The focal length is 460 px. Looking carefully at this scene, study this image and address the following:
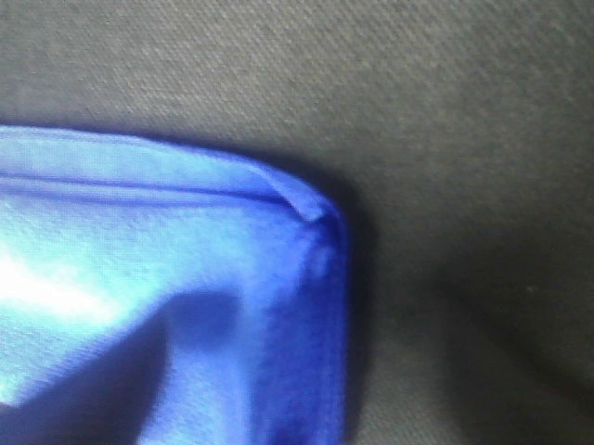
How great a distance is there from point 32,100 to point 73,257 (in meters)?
0.06

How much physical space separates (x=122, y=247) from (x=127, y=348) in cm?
3.5

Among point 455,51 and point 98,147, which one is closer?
point 455,51

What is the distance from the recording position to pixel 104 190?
0.14 meters

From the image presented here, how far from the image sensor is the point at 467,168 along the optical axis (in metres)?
0.11

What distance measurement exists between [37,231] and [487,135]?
12.4 cm

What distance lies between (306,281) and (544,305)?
0.188 ft

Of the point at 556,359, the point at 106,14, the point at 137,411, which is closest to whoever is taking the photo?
the point at 556,359

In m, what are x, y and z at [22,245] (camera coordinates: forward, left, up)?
(0.135, 0.079, -0.011)

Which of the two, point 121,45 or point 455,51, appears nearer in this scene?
point 455,51

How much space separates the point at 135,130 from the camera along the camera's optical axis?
0.456 ft

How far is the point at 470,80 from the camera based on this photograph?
0.355 feet

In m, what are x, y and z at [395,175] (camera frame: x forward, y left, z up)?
(0.117, -0.025, 0.008)

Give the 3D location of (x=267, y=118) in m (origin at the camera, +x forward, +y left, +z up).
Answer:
(0.125, 0.008, 0.024)

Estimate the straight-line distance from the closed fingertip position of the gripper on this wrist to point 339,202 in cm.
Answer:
3.4

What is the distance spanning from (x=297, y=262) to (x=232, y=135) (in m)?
0.04

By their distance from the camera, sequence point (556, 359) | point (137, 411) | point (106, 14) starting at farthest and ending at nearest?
point (106, 14) > point (137, 411) > point (556, 359)

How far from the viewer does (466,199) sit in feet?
0.37

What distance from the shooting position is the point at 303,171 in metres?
0.12

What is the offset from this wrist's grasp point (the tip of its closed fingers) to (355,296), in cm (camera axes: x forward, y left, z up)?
(0.6, -1.6, 0.7)

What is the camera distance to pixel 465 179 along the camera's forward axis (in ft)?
0.37

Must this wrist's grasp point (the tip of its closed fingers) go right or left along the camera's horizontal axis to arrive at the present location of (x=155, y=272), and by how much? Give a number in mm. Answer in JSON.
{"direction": "left", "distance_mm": 38}

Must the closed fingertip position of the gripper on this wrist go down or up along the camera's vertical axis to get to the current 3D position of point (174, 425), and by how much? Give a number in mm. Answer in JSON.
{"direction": "down", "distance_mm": 28}

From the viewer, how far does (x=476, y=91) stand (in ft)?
0.35

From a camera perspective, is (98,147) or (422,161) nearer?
(422,161)

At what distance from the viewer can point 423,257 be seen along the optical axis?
11.9 cm

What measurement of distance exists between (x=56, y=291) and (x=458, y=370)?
0.11m
